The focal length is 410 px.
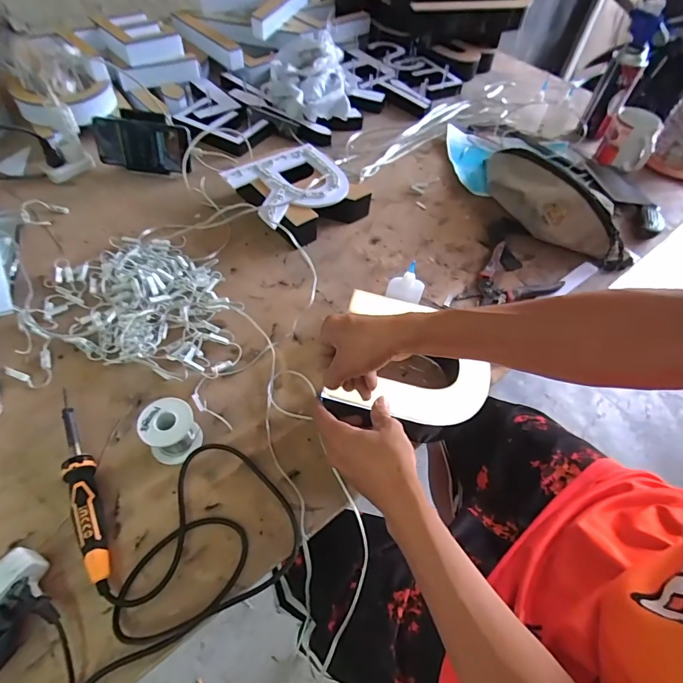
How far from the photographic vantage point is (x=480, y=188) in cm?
78.8

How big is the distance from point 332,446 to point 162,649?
8.74 inches

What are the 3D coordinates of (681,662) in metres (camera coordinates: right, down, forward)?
(0.169, 0.159, 0.205)

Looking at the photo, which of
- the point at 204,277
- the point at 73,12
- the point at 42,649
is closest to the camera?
the point at 42,649

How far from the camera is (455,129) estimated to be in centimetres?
87.9

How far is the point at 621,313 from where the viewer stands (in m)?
0.308

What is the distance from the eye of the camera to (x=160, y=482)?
17.42 inches

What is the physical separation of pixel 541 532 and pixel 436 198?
58.1 cm

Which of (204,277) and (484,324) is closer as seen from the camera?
(484,324)

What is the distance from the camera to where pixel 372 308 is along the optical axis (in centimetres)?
54.4

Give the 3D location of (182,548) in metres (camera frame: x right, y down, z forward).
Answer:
(-0.156, 0.202, 0.405)

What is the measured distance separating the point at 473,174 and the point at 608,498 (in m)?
0.642

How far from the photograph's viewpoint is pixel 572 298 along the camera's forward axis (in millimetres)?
327

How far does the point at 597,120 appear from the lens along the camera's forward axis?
906 millimetres

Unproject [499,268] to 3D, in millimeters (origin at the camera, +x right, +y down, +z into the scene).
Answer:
(255, -119, 667)

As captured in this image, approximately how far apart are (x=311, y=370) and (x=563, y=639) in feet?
1.166

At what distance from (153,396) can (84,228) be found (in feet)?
1.147

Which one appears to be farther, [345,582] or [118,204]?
[118,204]

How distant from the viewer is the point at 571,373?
1.111ft

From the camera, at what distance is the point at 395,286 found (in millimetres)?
556

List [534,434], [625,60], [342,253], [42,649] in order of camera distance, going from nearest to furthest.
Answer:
[42,649]
[534,434]
[342,253]
[625,60]

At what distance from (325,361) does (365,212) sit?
0.362 metres
